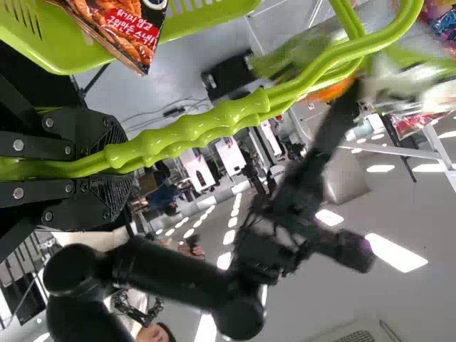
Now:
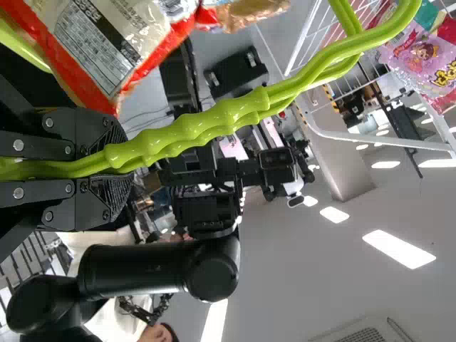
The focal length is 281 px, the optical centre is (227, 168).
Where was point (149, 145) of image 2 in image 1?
moved
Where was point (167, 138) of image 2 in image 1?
moved
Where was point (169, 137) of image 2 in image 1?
moved
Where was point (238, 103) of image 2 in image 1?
moved
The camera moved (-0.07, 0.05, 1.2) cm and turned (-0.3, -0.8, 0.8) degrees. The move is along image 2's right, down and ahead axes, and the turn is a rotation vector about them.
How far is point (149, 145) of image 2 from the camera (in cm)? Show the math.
Same point in image 1: it moved, so can't triangulate
Estimated depth ≈ 13.8 cm
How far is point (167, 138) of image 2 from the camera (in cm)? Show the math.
Same point in image 1: it moved, so can't triangulate
Estimated depth ≈ 13.8 cm
